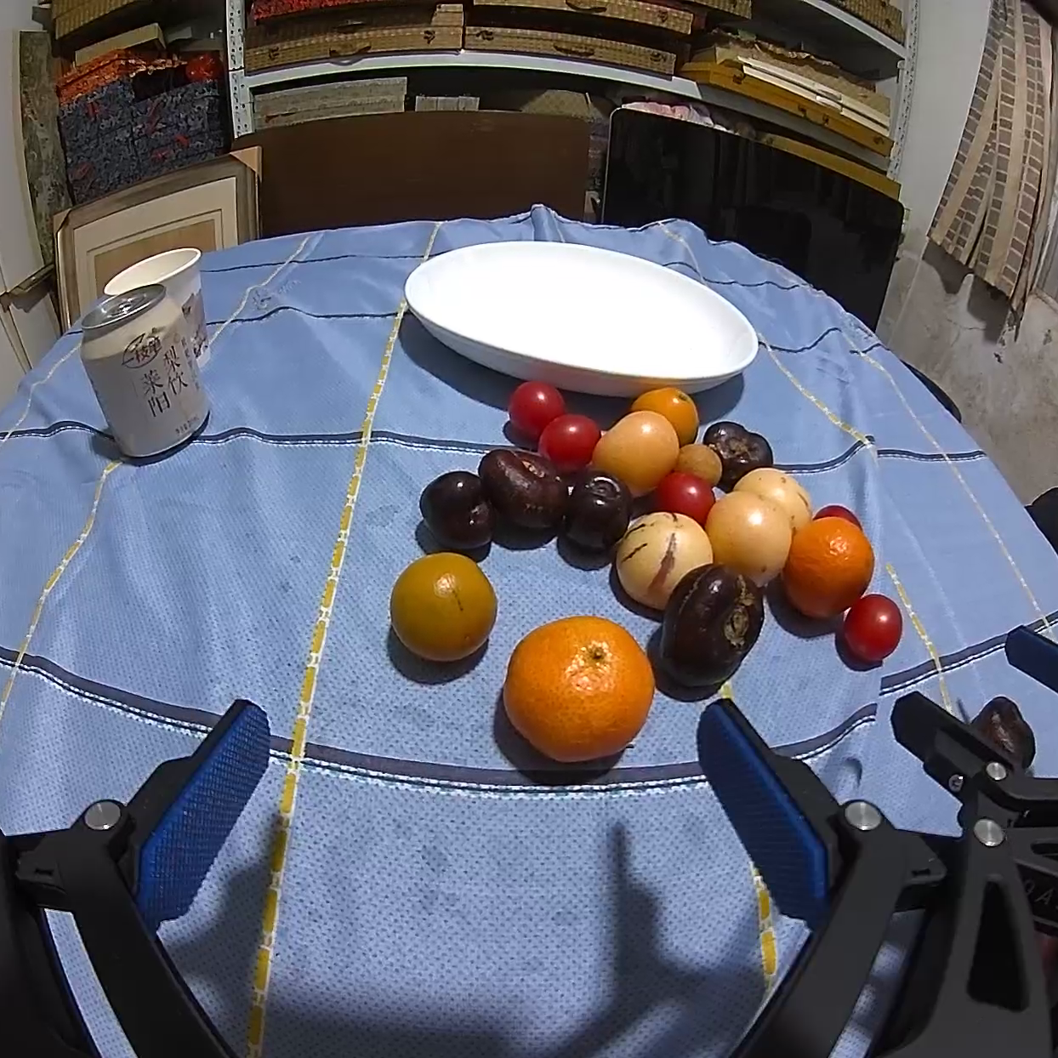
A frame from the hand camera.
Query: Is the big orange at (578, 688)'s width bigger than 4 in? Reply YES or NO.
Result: NO.
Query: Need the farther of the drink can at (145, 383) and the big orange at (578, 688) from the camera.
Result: Checking the drink can at (145, 383) against the big orange at (578, 688), the farther from the camera turns out to be the drink can.
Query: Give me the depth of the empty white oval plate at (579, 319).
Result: The empty white oval plate at (579, 319) appears at a camera distance of 15 in.
